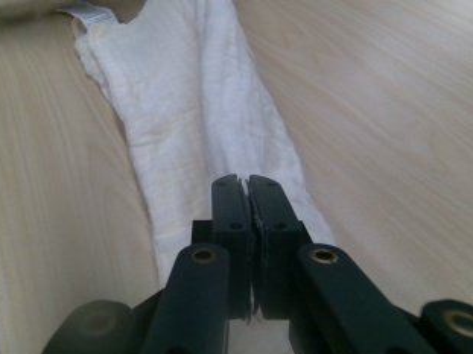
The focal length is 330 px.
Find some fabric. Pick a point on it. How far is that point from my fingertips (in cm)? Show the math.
Where the fingertips would meet: pixel (240, 201), depth ≈ 11.2 cm
Fabric: pixel (168, 63), depth ≈ 24.6 cm
Ahead = object depth − fingertip depth = 24.6 − 11.2 = 13.4 cm
Right of the fingertips ≈ -4.3 cm
Down from the fingertips ≈ -9.5 cm
Total distance = √(ahead² + right² + down²) = √(13.4² + (-4.3)² + (-9.5)²) = 17.0 cm
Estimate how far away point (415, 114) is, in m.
0.204
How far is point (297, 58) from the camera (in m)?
0.248
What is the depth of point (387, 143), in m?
0.193
